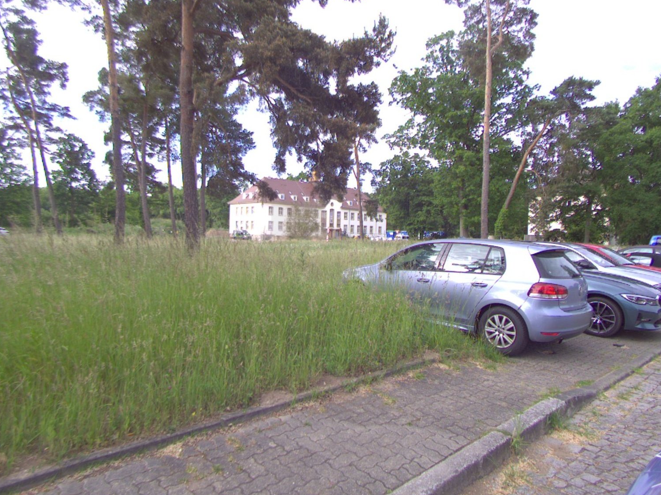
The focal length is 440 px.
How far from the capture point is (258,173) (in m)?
12.4

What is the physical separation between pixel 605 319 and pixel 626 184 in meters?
75.0

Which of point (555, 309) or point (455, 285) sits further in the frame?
point (455, 285)

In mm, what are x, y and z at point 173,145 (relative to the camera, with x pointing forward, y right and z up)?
(49260, -18042, 11275)

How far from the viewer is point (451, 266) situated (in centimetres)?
646

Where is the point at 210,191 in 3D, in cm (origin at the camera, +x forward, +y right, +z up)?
(5120, -1426, 636)

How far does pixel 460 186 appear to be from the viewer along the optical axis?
55211mm

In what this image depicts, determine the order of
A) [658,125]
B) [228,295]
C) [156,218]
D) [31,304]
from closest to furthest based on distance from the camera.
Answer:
[31,304] < [228,295] < [658,125] < [156,218]

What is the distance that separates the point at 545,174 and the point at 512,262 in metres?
52.8

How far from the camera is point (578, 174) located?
5963 cm

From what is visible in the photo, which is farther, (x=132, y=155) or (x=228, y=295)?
(x=132, y=155)

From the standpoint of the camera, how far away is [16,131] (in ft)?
150

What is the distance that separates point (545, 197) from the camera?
1995 inches

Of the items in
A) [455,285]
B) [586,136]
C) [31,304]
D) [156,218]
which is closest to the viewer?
[31,304]

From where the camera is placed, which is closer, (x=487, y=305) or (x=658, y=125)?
(x=487, y=305)

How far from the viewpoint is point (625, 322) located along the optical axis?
7.48 meters

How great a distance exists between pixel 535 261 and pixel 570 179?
64.1 m

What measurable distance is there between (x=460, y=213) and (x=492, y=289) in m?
52.0

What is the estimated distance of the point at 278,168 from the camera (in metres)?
14.2

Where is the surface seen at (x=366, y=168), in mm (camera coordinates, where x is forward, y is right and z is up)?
(65694, 5302, 11516)

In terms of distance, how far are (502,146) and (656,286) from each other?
48200 millimetres

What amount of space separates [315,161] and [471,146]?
1983 inches

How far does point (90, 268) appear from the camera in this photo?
11.0 ft
